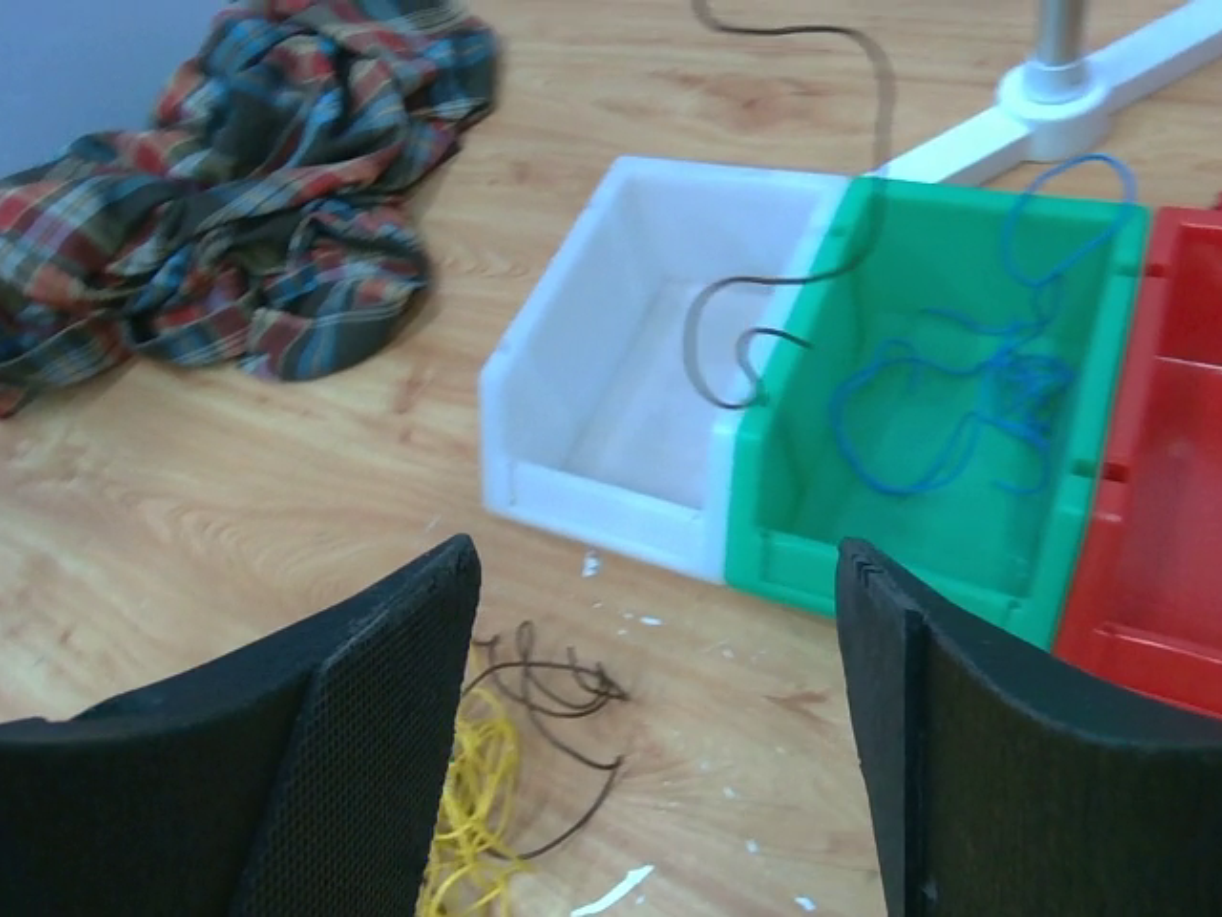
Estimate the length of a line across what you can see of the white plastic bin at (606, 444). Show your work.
True span: about 18.6 cm
Edges: (581, 540), (701, 163)
Apparent span = sqrt((701 - 581)^2 + (540 - 163)^2) = 396 px
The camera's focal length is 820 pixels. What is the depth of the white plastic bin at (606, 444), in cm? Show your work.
Distance = focal length * true span / apparent span = 820 * 18.6 / 396 = 38.5 cm
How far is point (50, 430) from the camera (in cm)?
52.8
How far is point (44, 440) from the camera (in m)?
0.53
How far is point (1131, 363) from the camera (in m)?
0.28
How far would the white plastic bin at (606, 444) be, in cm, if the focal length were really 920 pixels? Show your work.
Distance = focal length * true span / apparent span = 920 * 18.6 / 396 = 43.2 cm
